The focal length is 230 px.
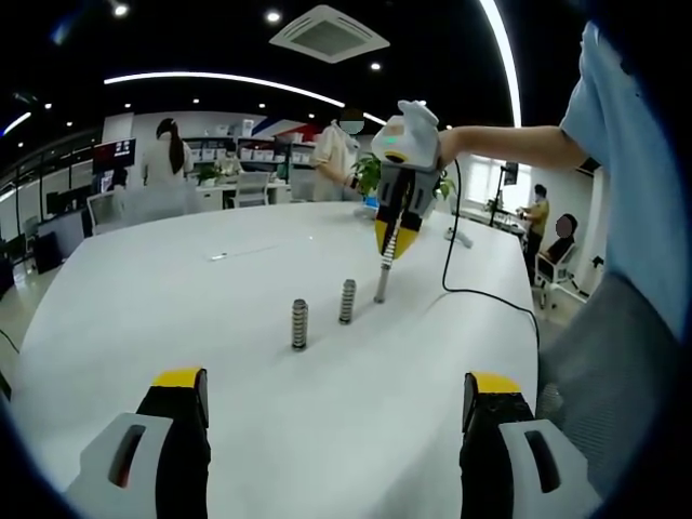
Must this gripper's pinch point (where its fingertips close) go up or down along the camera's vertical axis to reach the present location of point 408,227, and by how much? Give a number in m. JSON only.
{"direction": "up", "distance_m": 0.112}

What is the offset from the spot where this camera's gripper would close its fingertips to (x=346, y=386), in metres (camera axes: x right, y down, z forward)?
(0.002, 0.050, 0.075)

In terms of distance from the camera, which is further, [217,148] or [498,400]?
[217,148]

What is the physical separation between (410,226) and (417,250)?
374 millimetres

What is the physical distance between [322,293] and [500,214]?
10.956 feet

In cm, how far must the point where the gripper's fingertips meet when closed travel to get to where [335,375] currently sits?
9.6

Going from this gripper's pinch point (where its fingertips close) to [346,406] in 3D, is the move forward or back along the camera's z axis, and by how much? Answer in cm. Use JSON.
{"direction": "forward", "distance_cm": 5.4}

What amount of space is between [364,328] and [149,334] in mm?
274

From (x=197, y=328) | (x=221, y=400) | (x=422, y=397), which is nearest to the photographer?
(x=221, y=400)

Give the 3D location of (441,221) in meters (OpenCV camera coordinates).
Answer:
(0.620, -0.293, 1.278)

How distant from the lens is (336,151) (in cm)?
146.4

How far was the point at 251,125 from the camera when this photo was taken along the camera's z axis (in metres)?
4.669

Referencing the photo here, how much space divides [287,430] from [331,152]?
1618mm

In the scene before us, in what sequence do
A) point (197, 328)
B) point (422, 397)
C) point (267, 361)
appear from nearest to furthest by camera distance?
point (422, 397) → point (267, 361) → point (197, 328)

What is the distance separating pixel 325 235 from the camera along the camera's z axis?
674mm

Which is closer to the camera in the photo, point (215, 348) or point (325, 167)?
point (215, 348)

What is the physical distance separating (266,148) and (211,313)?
5991mm

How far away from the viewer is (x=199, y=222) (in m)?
0.718

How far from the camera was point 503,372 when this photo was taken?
201mm

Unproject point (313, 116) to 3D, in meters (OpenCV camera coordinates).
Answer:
(-0.750, -4.204, 5.240)

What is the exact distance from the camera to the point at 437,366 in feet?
0.720

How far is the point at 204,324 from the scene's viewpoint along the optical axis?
0.785ft

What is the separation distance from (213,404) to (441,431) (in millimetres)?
194

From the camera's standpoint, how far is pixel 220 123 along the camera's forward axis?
13.675 feet

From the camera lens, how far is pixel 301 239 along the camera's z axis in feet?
1.976

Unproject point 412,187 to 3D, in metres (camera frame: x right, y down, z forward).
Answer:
(0.097, -0.109, 0.283)

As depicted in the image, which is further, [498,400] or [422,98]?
[422,98]
